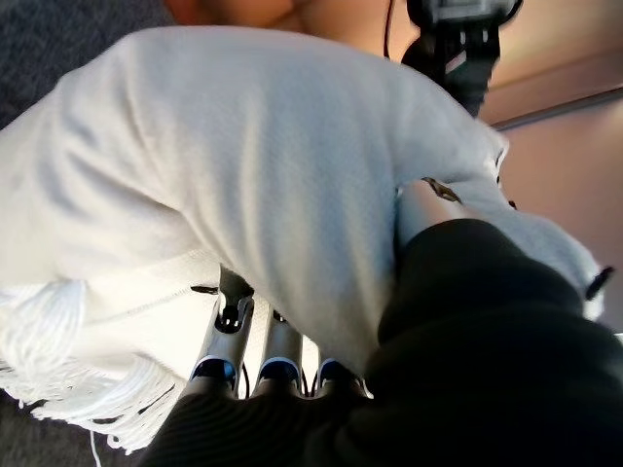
<question>Of the spot at pixel (57, 74) and the spot at pixel (27, 434), which is a longer way from the camera?</question>
<answer>the spot at pixel (57, 74)</answer>
<question>Please estimate how far the spot at pixel (57, 74) lies from the spot at pixel (27, 434). I need it in meters.</question>
<answer>0.325 m</answer>
